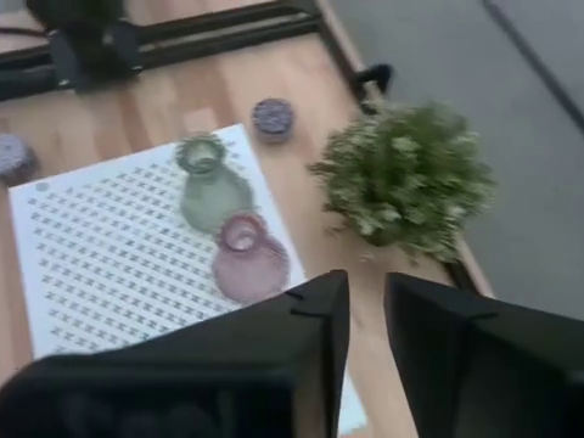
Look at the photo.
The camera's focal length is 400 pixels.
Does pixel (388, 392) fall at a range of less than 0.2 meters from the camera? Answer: No
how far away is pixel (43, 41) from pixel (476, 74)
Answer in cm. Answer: Roughly 172.1 centimeters in a straight line.
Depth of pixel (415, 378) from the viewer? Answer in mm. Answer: 82 millimeters, roughly.
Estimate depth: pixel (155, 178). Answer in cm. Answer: The depth is 40.8 centimeters.
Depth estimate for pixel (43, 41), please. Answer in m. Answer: Pixel (43, 41) sits about 0.679 meters away.
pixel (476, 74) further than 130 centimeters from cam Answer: Yes
